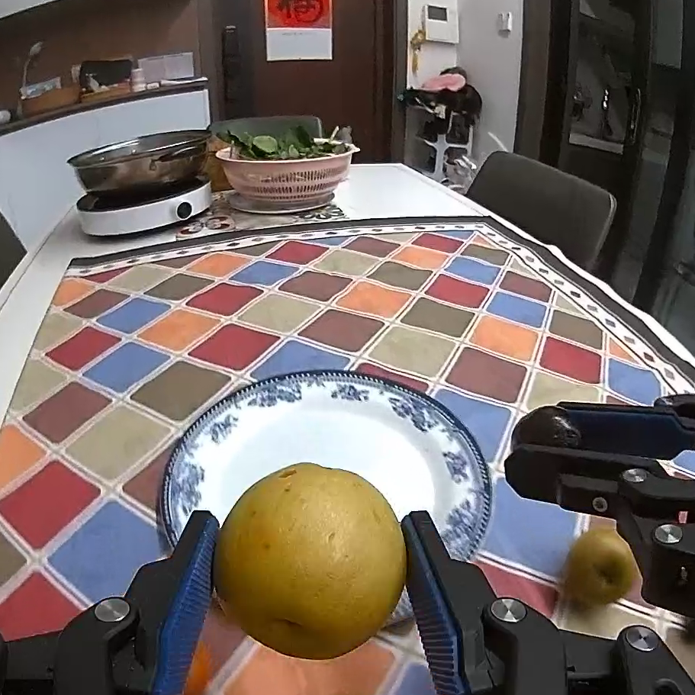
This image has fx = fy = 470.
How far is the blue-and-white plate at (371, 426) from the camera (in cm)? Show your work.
Physical size ~ 21.9 cm
Edges: (172, 454), (486, 468)
Apparent size = sqrt((486 - 172)**2 + (468 - 454)**2) = 314 px
Depth = focal length * physical size / apparent size = 470 * 21.9 / 314 = 32.8 cm
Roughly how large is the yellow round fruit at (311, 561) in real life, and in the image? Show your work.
Physical size ~ 4.3 cm
Edges: (218, 539), (404, 583)
Apparent size = sqrt((404 - 218)**2 + (583 - 539)**2) = 191 px
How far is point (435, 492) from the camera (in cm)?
30.2
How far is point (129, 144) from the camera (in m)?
0.768
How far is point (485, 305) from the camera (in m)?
0.507
